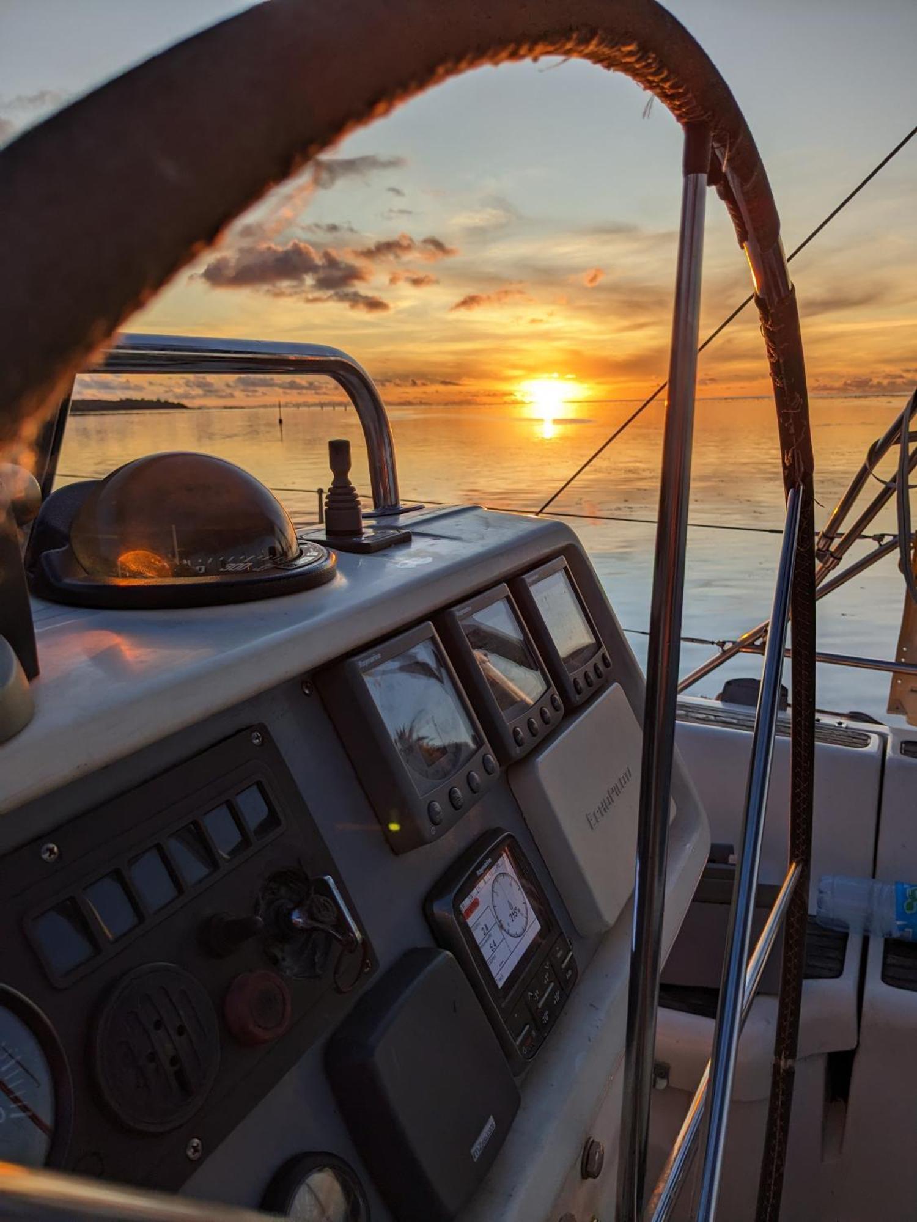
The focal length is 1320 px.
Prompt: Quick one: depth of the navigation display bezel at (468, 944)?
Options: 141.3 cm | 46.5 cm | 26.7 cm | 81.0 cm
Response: 81.0 cm

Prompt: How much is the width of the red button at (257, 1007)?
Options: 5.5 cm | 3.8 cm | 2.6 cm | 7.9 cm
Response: 3.8 cm

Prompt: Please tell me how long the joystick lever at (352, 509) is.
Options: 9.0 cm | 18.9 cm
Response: 9.0 cm

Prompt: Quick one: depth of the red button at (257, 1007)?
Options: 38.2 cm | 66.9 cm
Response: 66.9 cm

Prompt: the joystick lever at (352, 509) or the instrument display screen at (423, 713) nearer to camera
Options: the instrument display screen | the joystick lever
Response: the instrument display screen

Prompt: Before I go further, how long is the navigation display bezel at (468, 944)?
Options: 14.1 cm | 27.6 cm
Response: 14.1 cm

